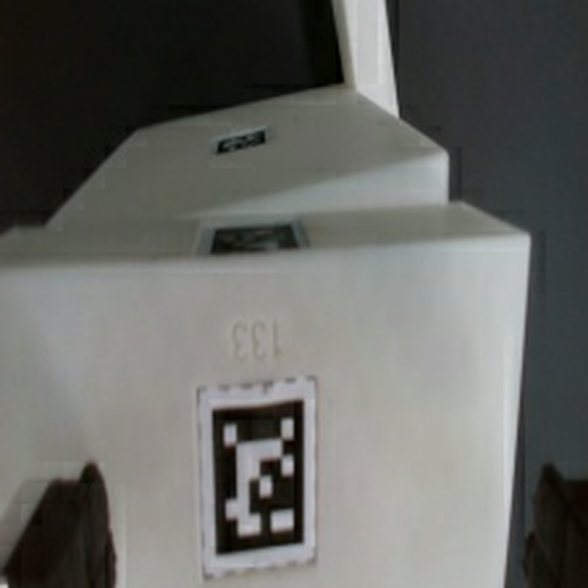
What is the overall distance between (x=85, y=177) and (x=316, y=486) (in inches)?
7.84

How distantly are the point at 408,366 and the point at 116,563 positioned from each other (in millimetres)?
74

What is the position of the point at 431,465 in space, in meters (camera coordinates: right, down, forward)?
(0.033, 0.025, 0.104)

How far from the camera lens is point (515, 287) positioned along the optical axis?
0.316ft

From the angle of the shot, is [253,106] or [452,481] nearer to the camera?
[452,481]

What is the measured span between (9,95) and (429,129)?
0.243 meters

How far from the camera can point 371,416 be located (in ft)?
0.328

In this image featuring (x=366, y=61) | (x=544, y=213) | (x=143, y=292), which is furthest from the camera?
(x=544, y=213)

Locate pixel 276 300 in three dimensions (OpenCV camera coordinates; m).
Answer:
(-0.005, 0.001, 0.092)

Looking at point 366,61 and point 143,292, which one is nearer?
point 143,292

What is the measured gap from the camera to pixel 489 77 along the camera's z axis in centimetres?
25.7

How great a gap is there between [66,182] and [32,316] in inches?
6.95

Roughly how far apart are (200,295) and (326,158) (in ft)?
0.143

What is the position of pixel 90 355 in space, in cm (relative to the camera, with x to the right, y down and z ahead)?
(-4.5, 0.8, 8.9)

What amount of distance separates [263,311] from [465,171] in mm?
214

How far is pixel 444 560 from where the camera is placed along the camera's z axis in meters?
0.110

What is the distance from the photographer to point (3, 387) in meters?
0.089

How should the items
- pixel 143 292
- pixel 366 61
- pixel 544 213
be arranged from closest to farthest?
pixel 143 292, pixel 366 61, pixel 544 213

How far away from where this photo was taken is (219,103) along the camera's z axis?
24.2 cm

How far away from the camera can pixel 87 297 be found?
0.286 feet

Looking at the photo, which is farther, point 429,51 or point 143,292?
point 429,51

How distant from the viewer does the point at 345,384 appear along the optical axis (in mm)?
98

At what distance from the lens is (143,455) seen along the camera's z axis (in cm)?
9.4
